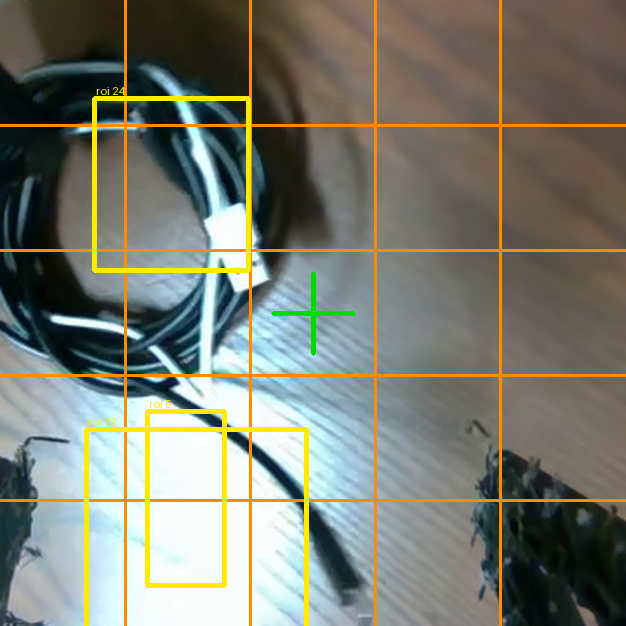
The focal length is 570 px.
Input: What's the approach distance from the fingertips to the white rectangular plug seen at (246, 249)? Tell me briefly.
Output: It's 9.9 cm.
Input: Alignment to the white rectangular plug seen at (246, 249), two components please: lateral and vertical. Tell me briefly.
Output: The move is 0.1 cm right and 1.4 cm up.
